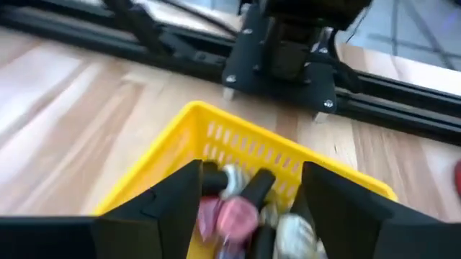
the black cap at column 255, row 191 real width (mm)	15
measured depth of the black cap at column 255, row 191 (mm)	161
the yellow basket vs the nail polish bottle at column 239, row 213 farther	yellow basket
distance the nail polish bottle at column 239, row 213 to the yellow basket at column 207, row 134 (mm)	68
